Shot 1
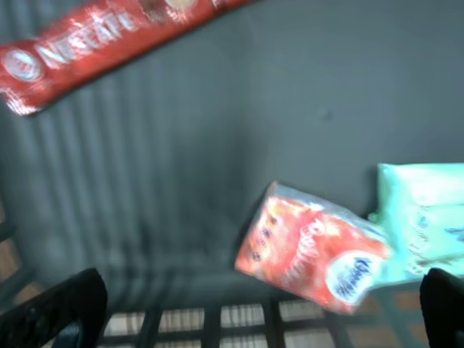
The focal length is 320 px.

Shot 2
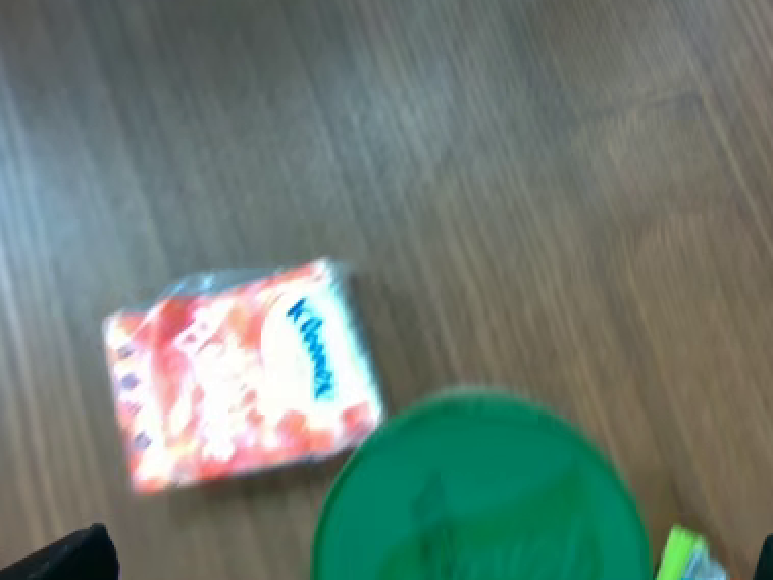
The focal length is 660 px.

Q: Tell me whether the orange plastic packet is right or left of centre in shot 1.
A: right
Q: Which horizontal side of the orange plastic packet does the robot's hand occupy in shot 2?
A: right
